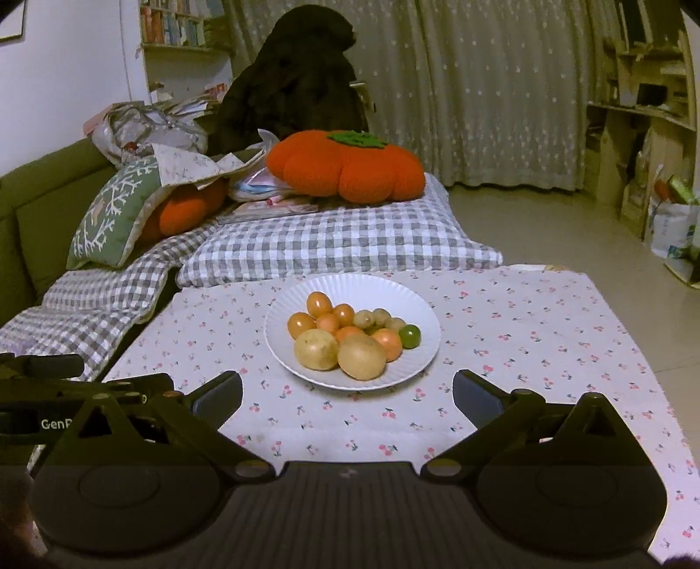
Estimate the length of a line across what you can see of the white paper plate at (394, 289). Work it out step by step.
Physical size ≈ 20.9 cm
Opposite edges: (265, 342), (438, 323)
Size in the image = √((438 - 265)² + (342 - 323)²) = 174 px
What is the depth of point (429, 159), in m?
1.95
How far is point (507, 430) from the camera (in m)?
0.07
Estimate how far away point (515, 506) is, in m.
0.04
